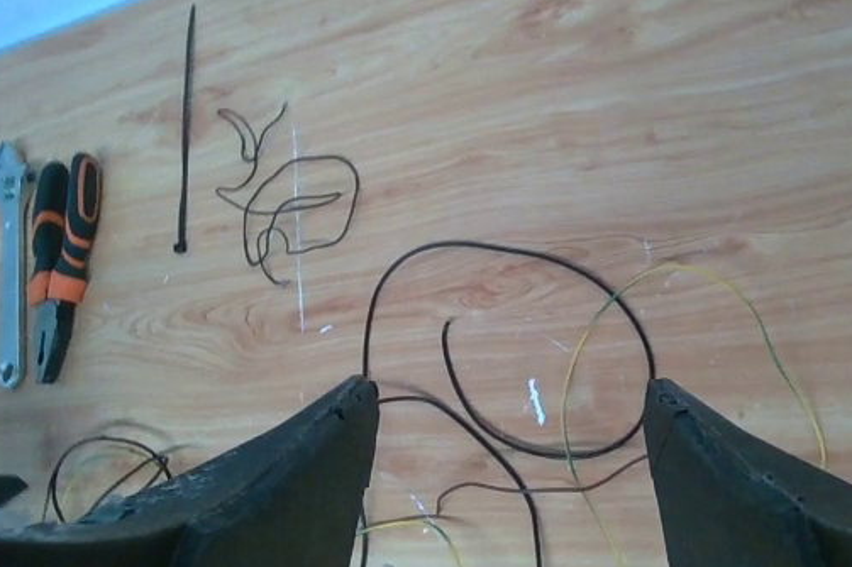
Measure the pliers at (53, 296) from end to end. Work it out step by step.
Physical span ≈ 18.9 cm
Endpoints: (41, 381), (73, 158)
Span in the image = √((73 - 41)² + (381 - 158)²) = 225 px
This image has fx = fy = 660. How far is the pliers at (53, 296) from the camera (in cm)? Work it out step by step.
Depth = focal length · physical span / span in the image = 660 · 18.9 / 225 = 55.4 cm
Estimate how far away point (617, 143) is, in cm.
39.1
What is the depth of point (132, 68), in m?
0.597
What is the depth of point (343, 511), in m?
0.120
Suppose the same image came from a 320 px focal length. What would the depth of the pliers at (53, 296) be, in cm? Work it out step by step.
Depth = focal length · physical span / span in the image = 320 · 18.9 / 225 = 26.9 cm
